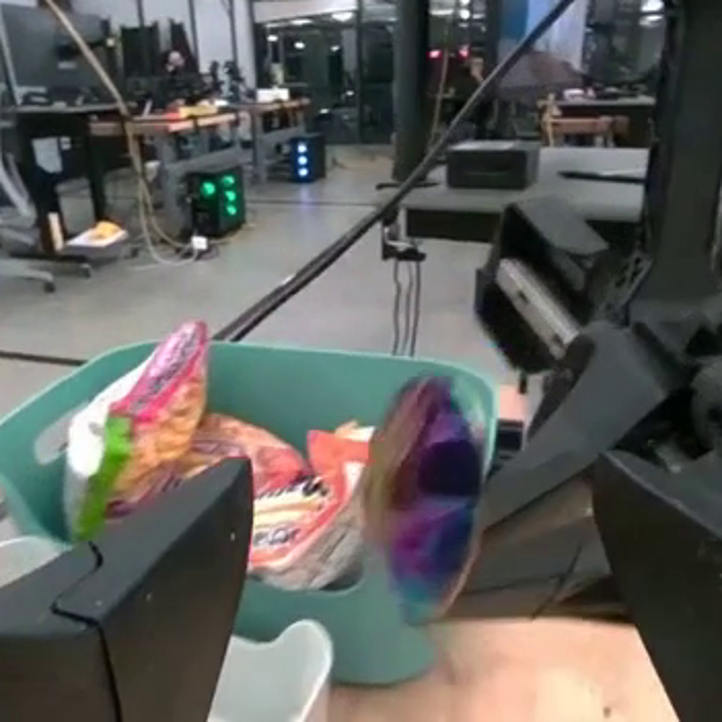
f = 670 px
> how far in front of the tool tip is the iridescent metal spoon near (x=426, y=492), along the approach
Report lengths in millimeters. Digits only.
21
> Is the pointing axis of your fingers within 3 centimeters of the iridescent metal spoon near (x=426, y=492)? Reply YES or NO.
YES
